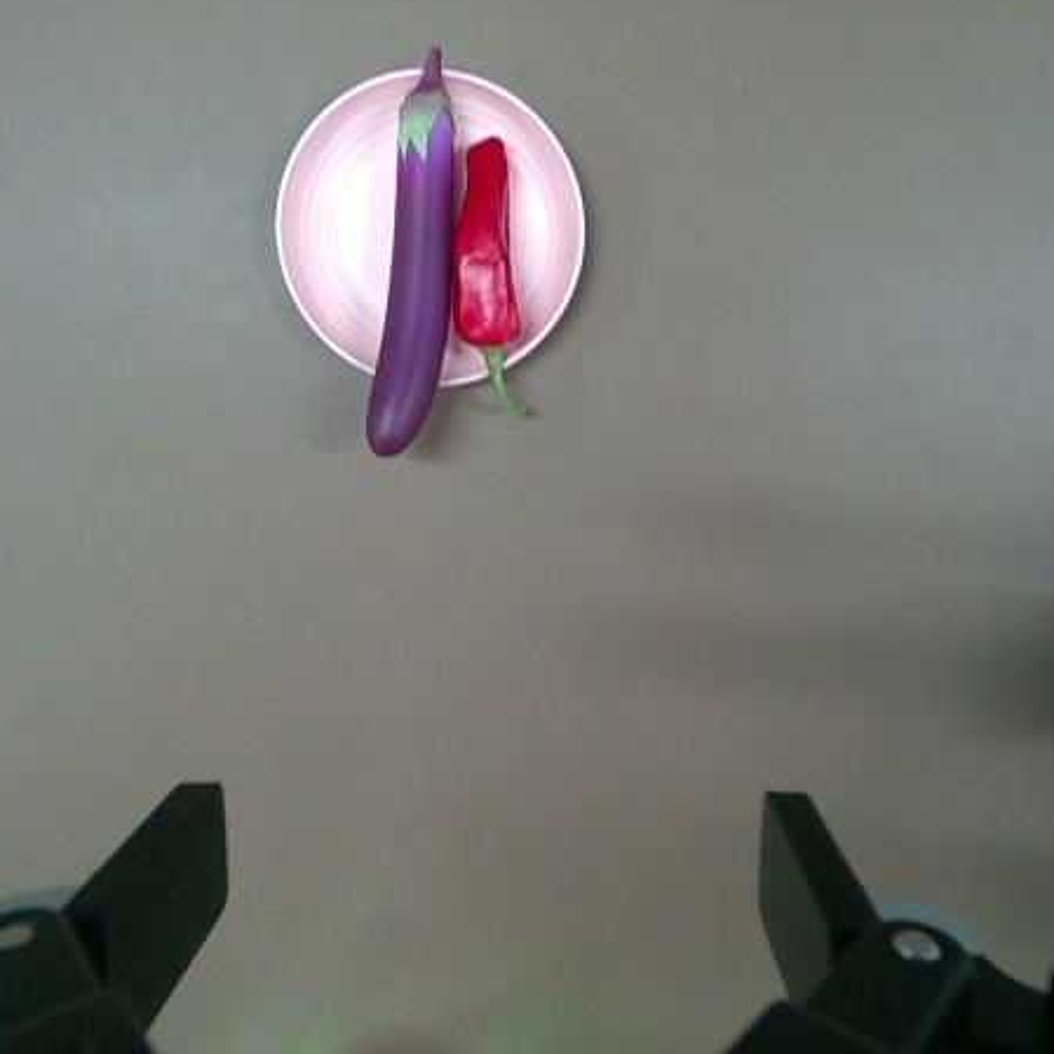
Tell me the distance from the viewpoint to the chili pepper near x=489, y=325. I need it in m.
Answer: roughly 0.569 m
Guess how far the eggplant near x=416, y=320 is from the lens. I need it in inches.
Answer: roughly 21.8 in
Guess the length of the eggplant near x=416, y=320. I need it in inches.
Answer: roughly 9.7 in
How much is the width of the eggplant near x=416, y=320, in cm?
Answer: roughly 3.6 cm
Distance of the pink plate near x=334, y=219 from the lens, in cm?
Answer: roughly 60.1 cm
